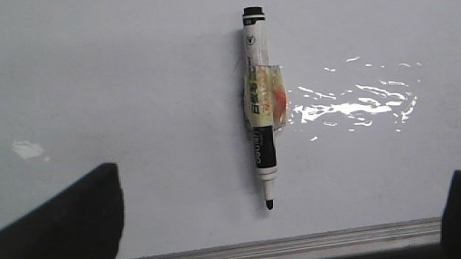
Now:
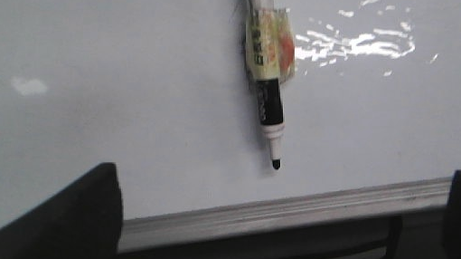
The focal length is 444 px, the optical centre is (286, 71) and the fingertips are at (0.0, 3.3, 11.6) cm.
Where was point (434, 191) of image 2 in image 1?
[411, 232]
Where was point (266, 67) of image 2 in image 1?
[261, 115]
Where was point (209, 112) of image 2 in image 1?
[211, 158]
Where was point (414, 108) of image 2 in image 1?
[392, 154]
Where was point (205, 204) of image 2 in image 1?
[205, 243]
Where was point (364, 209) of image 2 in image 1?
[349, 249]
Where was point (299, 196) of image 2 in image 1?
[291, 237]
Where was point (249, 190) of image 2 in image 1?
[245, 230]
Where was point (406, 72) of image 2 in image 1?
[384, 122]
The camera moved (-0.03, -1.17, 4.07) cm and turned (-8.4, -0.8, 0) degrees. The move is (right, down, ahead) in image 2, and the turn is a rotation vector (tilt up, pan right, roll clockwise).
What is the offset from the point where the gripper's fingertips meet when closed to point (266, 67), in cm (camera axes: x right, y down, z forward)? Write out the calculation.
Match in image 1: (261, 115)
Lens distortion: small
Corrected for the turn = (261, 115) rotated by (8.4, 0.8, 0) degrees = (267, 50)
Shift in y = 50 − 67 = -17 px
Pixels from centre = 50 − 71 = -21 px
Depth = (focal length × move down − pixels from centre × move ahead) ÷ shift = (444 × (-1.17) − (-21) × 4.07) ÷ (-17) = (-519.48 − (-85.47)) ÷ (-17) = -434.01 ÷ (-17) = 25.5 cm
Right of the camera = (x − centre x) × depth ÷ focal length = (266 − 286) × 25.5 ÷ 444 = -1.1 cm
Down from the camera = (y − centre y) × depth ÷ focal length = (67 − 71) × 25.5 ÷ 444 = -0.2 cm
From the fingertips = (right, down, depth) − fingertips = (-1.1, -0.2, 25.5) − (0.0, 3.3, 11.6) = (-1.1, -3.5, 13.9) cm
If I closed now, would that point be between the fingertips? no
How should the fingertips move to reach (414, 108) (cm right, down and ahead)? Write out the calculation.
Match in image 1: (392, 154)
Lens distortion: small
Corrected for the turn = (392, 154) rotated by (8.4, 0.8, 0) degrees = (397, 88)
Shift in y = 88 − 108 = -20 px
Pixels from centre = 88 − 71 = 17 px
Depth = (focal length × move down − pixels from centre × move ahead) ÷ shift = (444 × (-1.17) − 17 × 4.07) ÷ (-20) = (-519.48 − 69.19) ÷ (-20) = -588.67 ÷ (-20) = 29.4 cm
Right of the camera = (x − centre x) × depth ÷ focal length = (414 − 286) × 29.4 ÷ 444 = 8.5 cm
Down from the camera = (y − centre y) × depth ÷ focal length = (108 − 71) × 29.4 ÷ 444 = 2.4 cm
From the fingertips = (right, down, depth) − fingertips = (8.5, 2.4, 29.4) − (0.0, 3.3, 11.6) = (8.5, -0.9, 17.8) cm
If I closed now, would that point be between the fingertips? no
